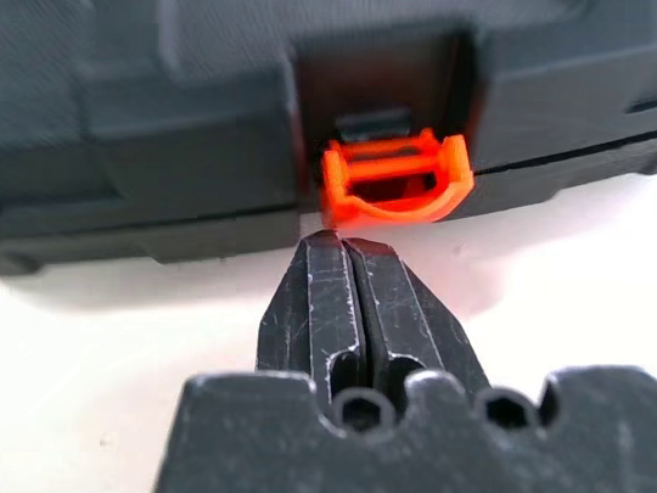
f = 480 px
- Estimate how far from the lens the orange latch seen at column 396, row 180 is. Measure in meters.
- 0.10 m
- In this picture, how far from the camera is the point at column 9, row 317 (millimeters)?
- 128 mm
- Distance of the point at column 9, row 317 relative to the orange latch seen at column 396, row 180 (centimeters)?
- 11 cm
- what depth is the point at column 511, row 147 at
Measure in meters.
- 0.10 m
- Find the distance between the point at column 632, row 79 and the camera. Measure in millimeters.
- 91 mm
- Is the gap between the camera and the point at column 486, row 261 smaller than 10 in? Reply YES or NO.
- YES
